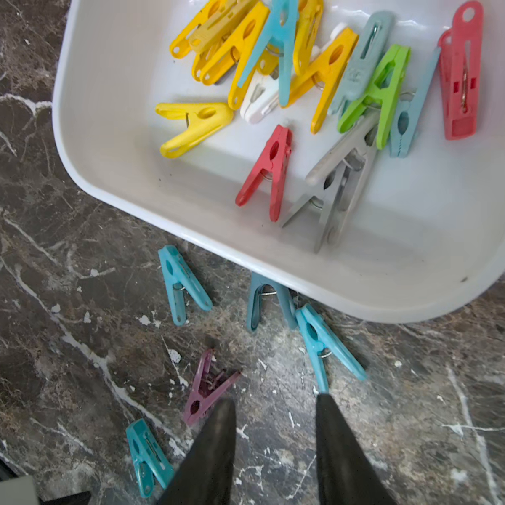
If the clothespins at (325, 87) drifted to the right in the image and the purple peg at (208, 389) didn't move, would the two get closer horizontally? -> No
The arm must reach the purple peg at (208, 389), starting from the clothespins at (325, 87); which direction across the image is that, right or left? -> Left
If the gripper ignored the item closer to the image's top edge, which of the clothespins at (325, 87) or the purple peg at (208, 389) would it pick? -> The purple peg
